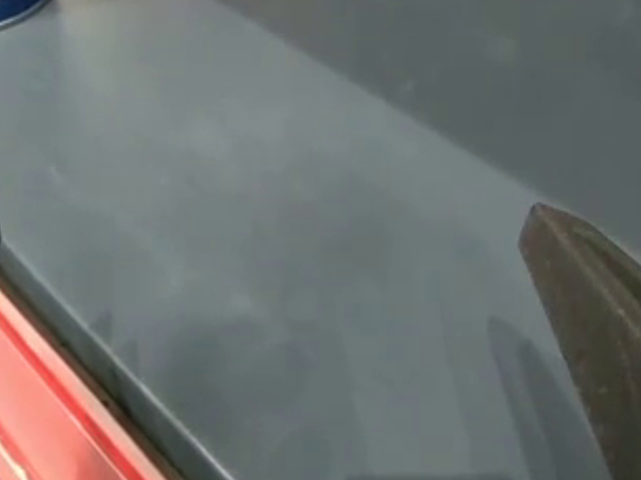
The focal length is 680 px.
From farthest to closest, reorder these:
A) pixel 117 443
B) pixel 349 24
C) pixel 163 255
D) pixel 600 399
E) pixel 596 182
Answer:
pixel 349 24, pixel 596 182, pixel 163 255, pixel 117 443, pixel 600 399

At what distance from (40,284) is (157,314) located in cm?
3.0

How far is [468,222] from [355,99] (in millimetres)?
55

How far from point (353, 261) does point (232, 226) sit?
0.03 meters

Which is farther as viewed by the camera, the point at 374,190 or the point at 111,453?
the point at 374,190

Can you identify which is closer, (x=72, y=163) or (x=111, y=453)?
(x=111, y=453)

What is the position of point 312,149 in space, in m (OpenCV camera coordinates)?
(-0.003, -0.025, 0.194)

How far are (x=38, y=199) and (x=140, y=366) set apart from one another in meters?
0.06

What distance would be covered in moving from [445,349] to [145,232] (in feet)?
0.25

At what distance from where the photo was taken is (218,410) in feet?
0.46

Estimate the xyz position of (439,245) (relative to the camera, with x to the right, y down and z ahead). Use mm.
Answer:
(29, 1, 175)

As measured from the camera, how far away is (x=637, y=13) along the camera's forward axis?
0.858ft

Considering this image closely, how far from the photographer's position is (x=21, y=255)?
0.517ft

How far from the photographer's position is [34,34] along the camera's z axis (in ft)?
0.71

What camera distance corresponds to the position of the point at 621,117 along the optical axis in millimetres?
220

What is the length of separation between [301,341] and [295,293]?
1.3 centimetres

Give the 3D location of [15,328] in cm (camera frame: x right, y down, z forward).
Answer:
(-6.8, 2.0, 14.5)

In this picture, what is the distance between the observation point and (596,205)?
19.4 centimetres

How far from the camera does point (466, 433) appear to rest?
0.469 ft

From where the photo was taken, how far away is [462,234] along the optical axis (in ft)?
0.59

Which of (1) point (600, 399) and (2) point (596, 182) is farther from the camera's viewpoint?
(2) point (596, 182)

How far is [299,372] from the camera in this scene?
147mm

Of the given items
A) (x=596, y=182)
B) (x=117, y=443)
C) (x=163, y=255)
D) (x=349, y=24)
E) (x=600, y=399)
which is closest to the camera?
(x=600, y=399)
